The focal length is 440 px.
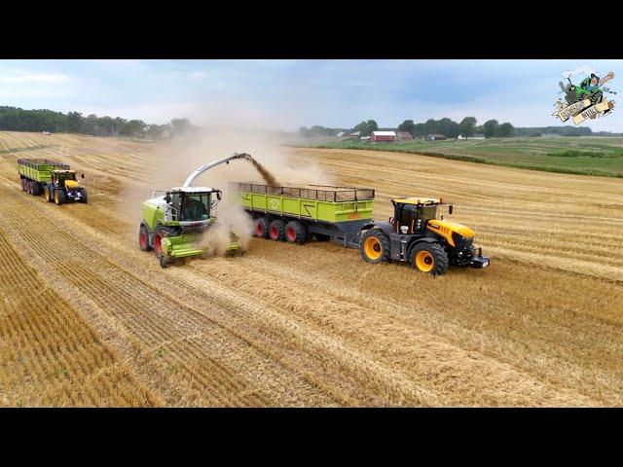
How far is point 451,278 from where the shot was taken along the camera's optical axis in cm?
1188

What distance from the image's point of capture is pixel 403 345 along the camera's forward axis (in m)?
8.05

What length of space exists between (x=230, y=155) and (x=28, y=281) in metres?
12.4

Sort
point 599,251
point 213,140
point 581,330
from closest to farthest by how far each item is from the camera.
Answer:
point 581,330, point 599,251, point 213,140

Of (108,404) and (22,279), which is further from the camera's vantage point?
(22,279)

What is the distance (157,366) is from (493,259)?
1090cm

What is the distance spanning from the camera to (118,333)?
28.3ft

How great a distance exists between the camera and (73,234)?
17328 mm

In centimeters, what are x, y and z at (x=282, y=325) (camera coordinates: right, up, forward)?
(-58, -185, 892)

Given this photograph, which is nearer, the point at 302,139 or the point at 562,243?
the point at 562,243

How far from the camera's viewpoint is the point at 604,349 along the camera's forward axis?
26.2 feet

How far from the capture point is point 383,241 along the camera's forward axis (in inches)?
525

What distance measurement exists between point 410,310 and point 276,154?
48.6ft

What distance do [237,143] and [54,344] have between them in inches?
651

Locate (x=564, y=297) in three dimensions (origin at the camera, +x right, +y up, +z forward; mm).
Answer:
(6062, -1530, 10664)

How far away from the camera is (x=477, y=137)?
7569 centimetres

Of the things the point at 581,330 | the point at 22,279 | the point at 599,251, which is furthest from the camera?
the point at 599,251

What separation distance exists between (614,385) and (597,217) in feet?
52.5

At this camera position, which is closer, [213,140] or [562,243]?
[562,243]

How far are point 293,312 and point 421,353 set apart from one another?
2995 millimetres

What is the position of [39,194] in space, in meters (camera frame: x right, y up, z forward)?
(-17.05, 2.47, 27.84)

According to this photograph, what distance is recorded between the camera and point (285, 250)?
50.4ft

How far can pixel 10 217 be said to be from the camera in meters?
20.8
